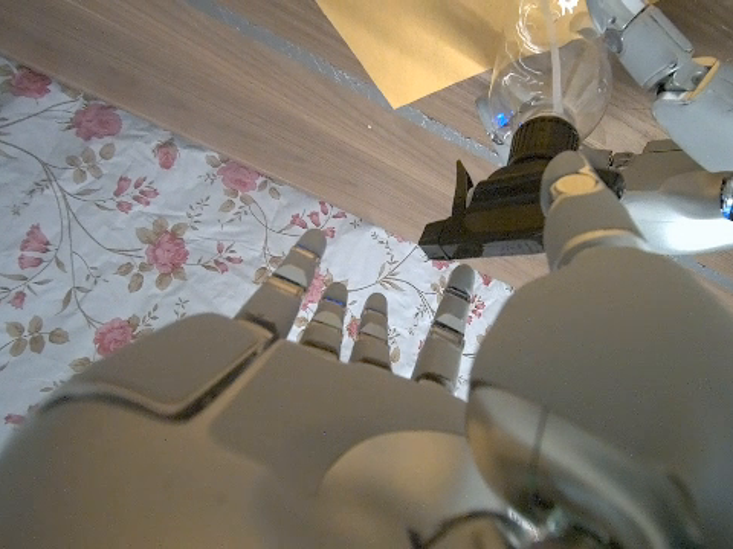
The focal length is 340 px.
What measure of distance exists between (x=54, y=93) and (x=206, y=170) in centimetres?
21.6

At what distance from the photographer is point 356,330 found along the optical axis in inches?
22.98

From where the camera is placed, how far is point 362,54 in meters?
0.332

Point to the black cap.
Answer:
(512, 202)

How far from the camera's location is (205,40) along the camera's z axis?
39.3 cm

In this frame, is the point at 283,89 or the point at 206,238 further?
the point at 206,238

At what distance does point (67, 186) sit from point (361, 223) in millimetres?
422

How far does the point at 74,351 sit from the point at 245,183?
12.51 inches

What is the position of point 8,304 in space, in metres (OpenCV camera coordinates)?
(-0.458, 0.037, 0.499)

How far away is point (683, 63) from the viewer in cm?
14.6

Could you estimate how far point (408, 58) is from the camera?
12.46 inches

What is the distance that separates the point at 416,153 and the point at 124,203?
44.0 centimetres

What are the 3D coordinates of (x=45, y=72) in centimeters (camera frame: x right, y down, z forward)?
(-44.8, -26.2, 54.8)

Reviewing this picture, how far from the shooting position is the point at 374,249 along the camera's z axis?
620 millimetres

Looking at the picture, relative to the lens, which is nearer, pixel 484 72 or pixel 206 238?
pixel 484 72

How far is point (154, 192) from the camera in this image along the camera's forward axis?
1.865ft

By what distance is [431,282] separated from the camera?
2.075 ft

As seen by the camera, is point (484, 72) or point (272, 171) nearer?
point (484, 72)
